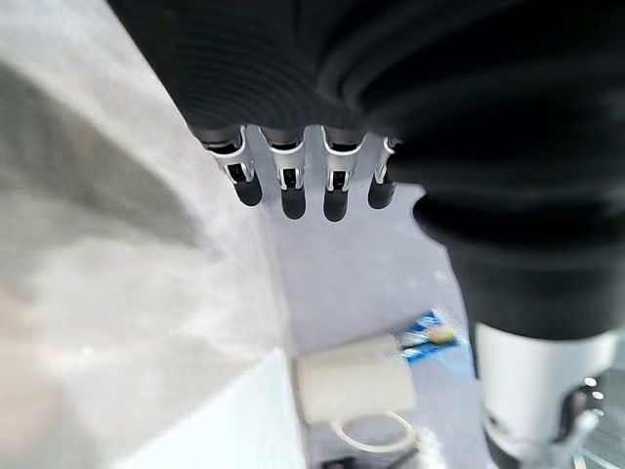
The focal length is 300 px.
depth at pixel 132,159:
0.121 m.
pixel 565,368/pixel 102,271 farther from lens:
Pixel 102,271.
camera depth of pixel 546,278:
0.063 m.
Euclidean pixel 132,159–pixel 546,278:
0.140 m.
pixel 20,120 depth (from camera):
0.077 m.
